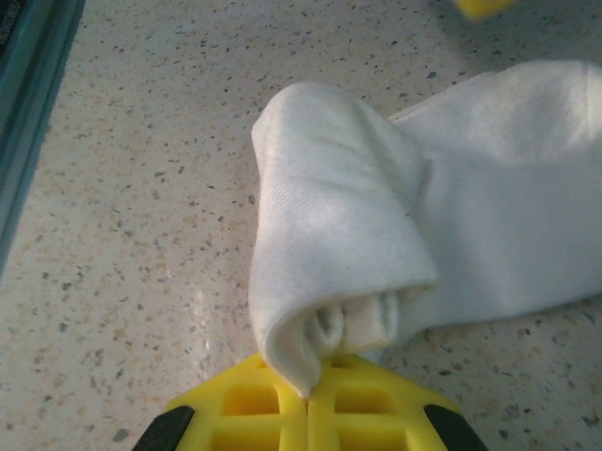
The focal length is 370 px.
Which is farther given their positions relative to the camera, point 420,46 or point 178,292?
point 420,46

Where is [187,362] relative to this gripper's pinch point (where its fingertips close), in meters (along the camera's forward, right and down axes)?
(0.027, -0.039, 0.009)

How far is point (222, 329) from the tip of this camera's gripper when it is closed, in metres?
0.041

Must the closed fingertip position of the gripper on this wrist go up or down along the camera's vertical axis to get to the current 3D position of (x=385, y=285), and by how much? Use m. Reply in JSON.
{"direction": "up", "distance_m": 0.023}

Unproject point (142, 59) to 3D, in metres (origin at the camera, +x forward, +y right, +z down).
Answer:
(0.205, -0.090, -0.095)

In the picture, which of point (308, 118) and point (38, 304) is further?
point (38, 304)

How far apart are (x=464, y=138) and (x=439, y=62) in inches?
2.02

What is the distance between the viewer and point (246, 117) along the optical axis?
0.546 ft

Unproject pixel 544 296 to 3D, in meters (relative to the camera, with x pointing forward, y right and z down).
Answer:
(0.105, 0.069, 0.019)

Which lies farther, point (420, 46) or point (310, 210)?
point (420, 46)

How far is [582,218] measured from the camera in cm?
10.7

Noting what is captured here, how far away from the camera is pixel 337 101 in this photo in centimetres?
10.4

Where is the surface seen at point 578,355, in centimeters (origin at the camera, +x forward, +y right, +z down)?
(9.9, 7.5, 3.4)

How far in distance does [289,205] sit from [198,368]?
0.224ft

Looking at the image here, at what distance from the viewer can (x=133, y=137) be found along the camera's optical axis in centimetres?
17.6

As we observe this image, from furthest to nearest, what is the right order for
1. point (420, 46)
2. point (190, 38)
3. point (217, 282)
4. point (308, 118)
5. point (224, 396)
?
point (190, 38)
point (420, 46)
point (217, 282)
point (308, 118)
point (224, 396)

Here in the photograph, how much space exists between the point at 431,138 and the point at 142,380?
12.9 centimetres

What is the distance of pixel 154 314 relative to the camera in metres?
0.130

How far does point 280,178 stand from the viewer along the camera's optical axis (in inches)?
3.54

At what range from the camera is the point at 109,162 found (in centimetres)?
17.2

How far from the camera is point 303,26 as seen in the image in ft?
0.621

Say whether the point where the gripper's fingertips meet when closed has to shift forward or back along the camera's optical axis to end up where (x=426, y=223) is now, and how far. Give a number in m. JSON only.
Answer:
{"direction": "forward", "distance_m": 0.025}

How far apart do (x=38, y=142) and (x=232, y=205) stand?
0.409 feet

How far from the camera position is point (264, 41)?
19.0cm

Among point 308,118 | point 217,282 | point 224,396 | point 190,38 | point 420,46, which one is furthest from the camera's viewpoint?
point 190,38

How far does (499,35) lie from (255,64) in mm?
112

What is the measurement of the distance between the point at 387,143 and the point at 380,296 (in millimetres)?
53
